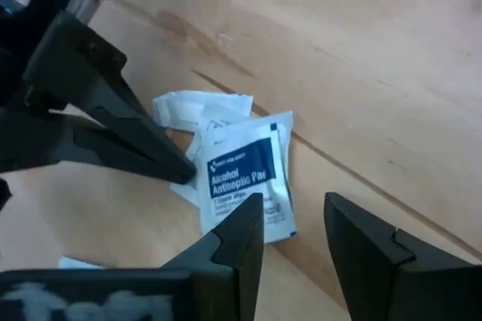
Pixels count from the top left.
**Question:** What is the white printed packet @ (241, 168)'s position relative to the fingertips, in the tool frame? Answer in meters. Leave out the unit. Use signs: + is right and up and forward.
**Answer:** (-0.025, 0.005, 0.029)

